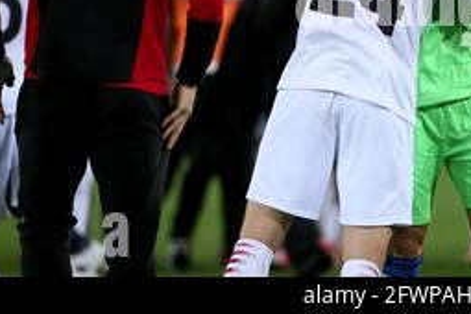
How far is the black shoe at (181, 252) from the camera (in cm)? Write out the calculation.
Edge pixels: (180, 238), (180, 271)
Physical size parallel to the image plane ≈ 16.9 cm
Size in the image = 271 - 238 = 33 px
Focal length ≈ 3990 px
Depth = focal length × physical size / size in the image = 3990 × 16.9 / 33 = 2043.4 cm
